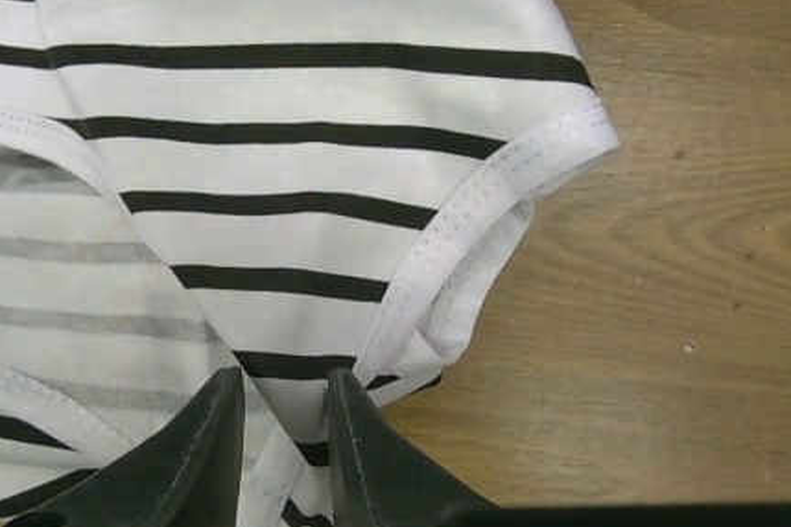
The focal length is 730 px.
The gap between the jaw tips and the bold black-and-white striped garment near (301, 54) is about seven centimetres.
